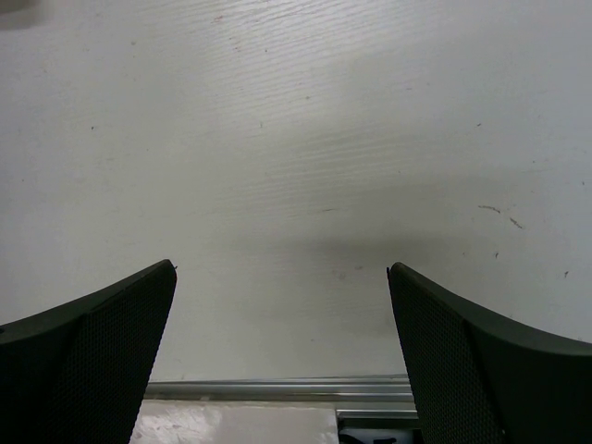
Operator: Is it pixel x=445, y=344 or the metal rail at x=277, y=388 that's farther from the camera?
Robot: The metal rail at x=277, y=388.
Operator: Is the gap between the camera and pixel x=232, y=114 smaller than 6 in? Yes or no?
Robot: No.
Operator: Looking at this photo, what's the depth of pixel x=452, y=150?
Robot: Approximately 9.5 in.
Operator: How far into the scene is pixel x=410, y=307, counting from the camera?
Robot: Approximately 4.6 in.
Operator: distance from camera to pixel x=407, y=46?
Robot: Approximately 8.8 in.
